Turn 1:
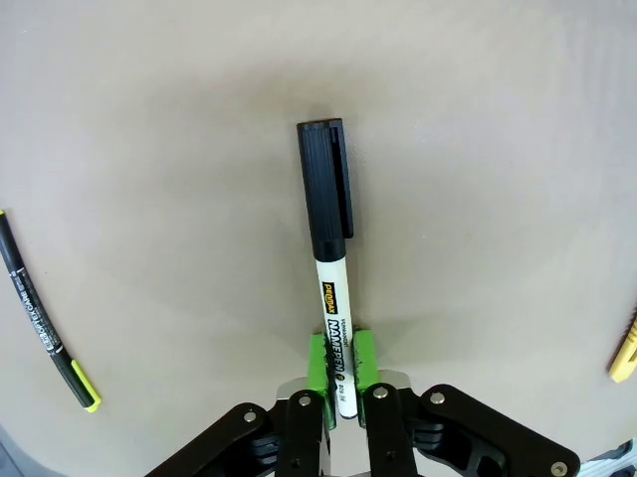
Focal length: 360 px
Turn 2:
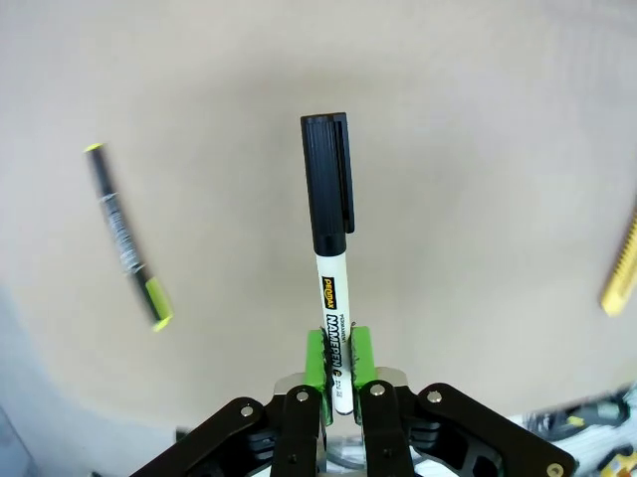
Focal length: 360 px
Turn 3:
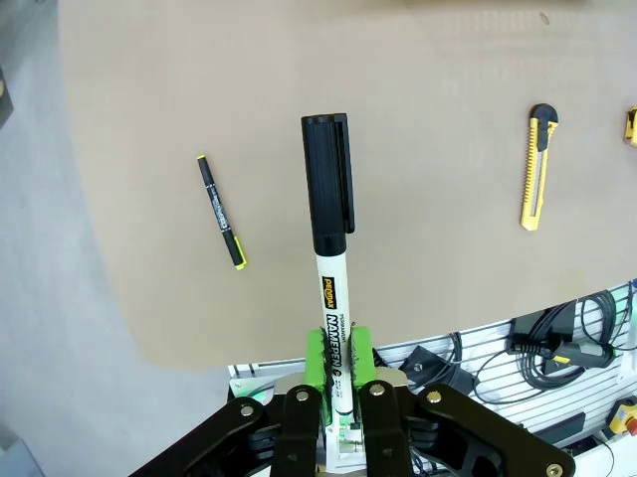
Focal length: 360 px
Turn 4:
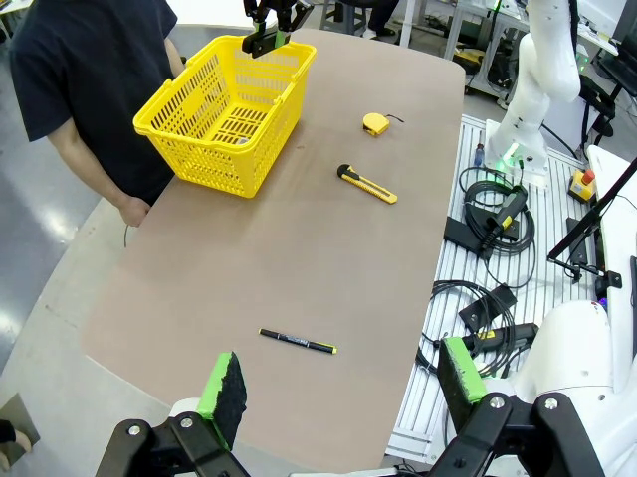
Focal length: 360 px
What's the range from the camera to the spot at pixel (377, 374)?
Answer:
56.3 centimetres
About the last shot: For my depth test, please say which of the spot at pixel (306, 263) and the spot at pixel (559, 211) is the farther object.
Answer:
The spot at pixel (559, 211)
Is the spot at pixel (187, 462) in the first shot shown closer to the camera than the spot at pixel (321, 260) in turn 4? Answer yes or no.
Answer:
Yes
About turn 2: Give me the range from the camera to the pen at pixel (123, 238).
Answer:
21.6 centimetres
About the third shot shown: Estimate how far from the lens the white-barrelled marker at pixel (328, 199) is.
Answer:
11.6 centimetres
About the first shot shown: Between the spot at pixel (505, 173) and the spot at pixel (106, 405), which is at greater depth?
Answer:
The spot at pixel (106, 405)
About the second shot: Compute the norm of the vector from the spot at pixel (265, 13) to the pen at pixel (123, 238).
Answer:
16.4 centimetres
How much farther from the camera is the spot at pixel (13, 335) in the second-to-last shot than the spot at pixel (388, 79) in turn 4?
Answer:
69.0 centimetres
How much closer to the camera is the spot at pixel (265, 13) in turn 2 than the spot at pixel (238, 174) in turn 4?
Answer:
47.7 centimetres
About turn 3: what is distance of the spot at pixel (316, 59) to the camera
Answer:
34.1 centimetres
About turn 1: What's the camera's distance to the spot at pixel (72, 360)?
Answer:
17.1 centimetres
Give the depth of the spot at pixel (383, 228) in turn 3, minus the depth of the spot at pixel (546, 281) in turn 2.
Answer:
17.7 centimetres
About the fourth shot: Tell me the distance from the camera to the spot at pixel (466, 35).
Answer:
233.7 centimetres
